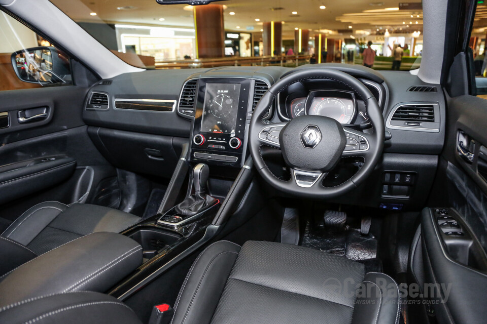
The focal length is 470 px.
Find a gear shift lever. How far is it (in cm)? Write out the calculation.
Position in the image: (199, 194)
Opposite edges: (189, 216), (207, 165)
Size in pixels = sqrt((207 - 189)^2 + (216 - 165)^2) = 54 px
True size: about 16.7 cm
Distance = focal length * true size / size in pixels = 470 * 16.7 / 54 = 145.4 cm
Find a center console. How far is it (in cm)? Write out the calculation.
Position in the image: (221, 121)
Opposite edges: (215, 164), (228, 78)
Size in pixels = sqrt((228 - 215)^2 + (164 - 78)^2) = 87 px
True size: about 27.7 cm
Distance = focal length * true size / size in pixels = 470 * 27.7 / 87 = 149.6 cm
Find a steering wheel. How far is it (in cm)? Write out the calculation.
Position in the image: (316, 139)
Opposite edges: (249, 149), (384, 130)
Size in pixels = sqrt((384 - 249)^2 + (149 - 130)^2) = 136 px
True size: about 33.3 cm
Distance = focal length * true size / size in pixels = 470 * 33.3 / 136 = 115.1 cm
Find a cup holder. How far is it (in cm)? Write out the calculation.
Position in the image: (153, 240)
Opposite edges: (127, 235), (182, 236)
Size in pixels = sqrt((182 - 127)^2 + (236 - 235)^2) = 55 px
True size: about 15.6 cm
Distance = focal length * true size / size in pixels = 470 * 15.6 / 55 = 133.3 cm
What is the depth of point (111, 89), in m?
1.842
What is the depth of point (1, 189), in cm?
153.2
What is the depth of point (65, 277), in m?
0.847
